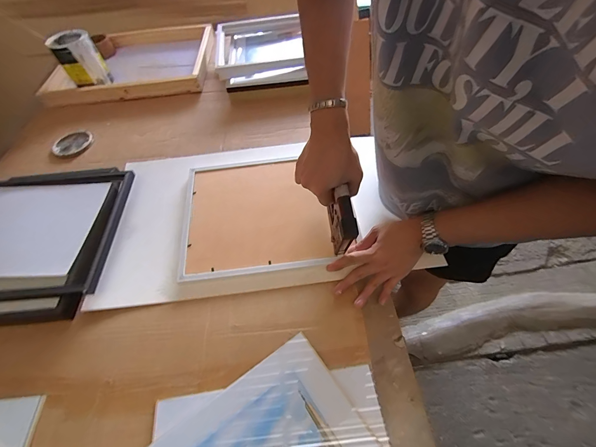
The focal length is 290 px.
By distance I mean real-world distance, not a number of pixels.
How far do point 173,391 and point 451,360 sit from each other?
3.435 ft

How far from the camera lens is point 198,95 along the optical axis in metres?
0.830

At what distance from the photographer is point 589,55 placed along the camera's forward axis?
0.534 ft

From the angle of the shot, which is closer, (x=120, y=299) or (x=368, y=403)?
(x=368, y=403)

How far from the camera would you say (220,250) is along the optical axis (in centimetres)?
52.3

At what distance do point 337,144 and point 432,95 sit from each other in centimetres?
12.7

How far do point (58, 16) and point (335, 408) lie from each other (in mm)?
2121

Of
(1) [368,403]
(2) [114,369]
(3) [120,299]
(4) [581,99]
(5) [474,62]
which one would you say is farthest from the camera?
(3) [120,299]

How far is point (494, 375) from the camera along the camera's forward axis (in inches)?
41.62

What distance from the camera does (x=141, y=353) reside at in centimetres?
44.2

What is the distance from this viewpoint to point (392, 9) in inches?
9.55

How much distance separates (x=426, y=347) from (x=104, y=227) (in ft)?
3.654

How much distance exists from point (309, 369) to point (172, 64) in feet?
3.582

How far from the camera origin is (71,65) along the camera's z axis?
2.657ft

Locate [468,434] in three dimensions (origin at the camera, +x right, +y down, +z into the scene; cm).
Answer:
(56.3, 69.6, 95.7)

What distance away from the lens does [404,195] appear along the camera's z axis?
0.435m

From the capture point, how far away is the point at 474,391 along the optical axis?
3.361 feet

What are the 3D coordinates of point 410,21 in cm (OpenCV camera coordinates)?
(9.9, -17.9, 25.6)

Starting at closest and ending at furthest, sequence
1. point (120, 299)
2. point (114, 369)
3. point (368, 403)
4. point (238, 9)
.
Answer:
point (368, 403)
point (114, 369)
point (120, 299)
point (238, 9)

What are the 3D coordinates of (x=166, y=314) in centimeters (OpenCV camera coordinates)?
(-21.4, 14.7, 47.1)

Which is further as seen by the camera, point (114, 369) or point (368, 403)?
point (114, 369)

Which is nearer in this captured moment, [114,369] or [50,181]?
[114,369]

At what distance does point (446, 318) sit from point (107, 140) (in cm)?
131.5
